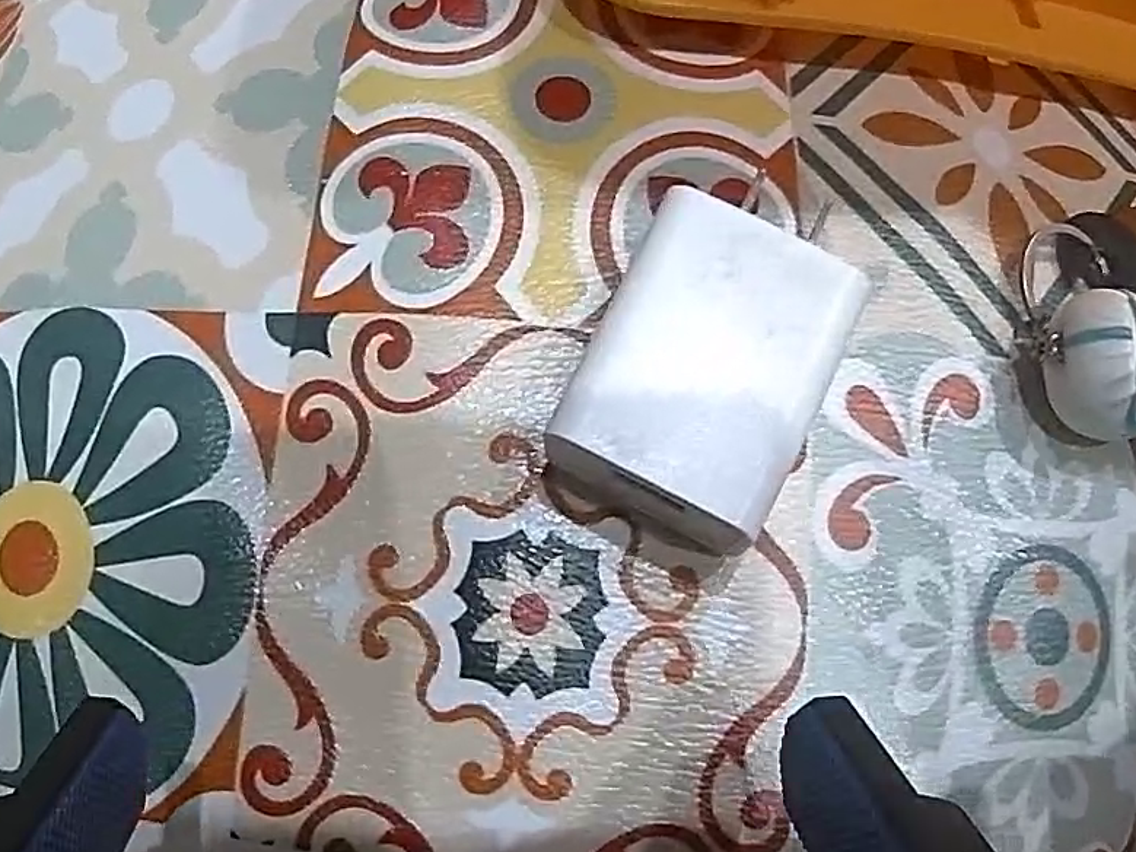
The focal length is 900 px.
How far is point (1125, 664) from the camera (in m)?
0.13
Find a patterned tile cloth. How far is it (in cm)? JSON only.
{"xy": [126, 159], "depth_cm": 17.6}
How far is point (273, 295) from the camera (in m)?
0.16
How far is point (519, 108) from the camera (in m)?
0.17
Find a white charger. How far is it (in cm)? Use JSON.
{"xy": [699, 385], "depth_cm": 12.7}
